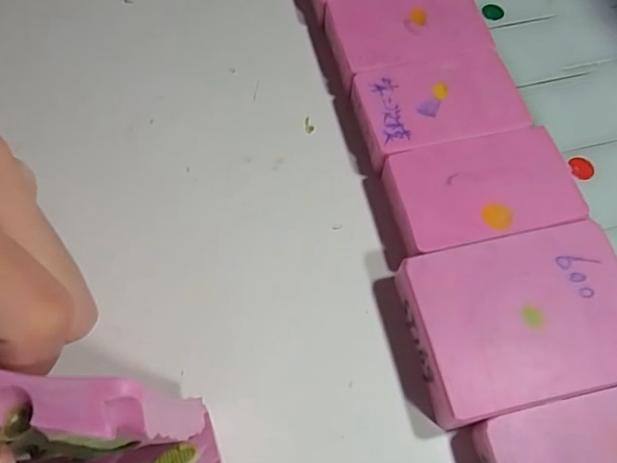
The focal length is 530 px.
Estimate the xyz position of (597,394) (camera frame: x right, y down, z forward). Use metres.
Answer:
(0.093, 0.053, 0.169)

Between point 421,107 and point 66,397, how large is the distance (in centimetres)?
16.9

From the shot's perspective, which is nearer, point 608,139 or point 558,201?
point 558,201

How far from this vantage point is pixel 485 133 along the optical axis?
213mm

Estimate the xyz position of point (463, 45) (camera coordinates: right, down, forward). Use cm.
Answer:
(6.9, -8.3, 23.3)

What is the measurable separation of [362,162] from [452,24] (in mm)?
78

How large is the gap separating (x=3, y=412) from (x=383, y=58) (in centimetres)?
18.9

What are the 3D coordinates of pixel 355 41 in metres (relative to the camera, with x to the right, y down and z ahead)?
(0.021, -0.084, 0.234)

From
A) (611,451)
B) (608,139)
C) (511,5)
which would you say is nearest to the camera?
(611,451)

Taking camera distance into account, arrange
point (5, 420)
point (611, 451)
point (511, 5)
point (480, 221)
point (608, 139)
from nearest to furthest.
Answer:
point (5, 420), point (611, 451), point (480, 221), point (608, 139), point (511, 5)

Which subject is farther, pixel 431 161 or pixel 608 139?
pixel 608 139

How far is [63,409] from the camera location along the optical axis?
106 mm

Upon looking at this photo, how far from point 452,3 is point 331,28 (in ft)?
0.188

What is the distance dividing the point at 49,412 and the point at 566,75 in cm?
24.6

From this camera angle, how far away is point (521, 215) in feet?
0.637

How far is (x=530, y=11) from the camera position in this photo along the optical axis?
0.262 metres

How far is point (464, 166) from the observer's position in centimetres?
20.4

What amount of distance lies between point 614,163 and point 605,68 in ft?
0.179

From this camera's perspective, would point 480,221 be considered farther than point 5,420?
Yes

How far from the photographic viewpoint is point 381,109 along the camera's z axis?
218 millimetres

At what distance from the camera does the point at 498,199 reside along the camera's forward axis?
0.649 ft

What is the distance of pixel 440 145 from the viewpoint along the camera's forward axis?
0.210m

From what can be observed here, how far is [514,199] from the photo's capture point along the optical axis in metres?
0.198
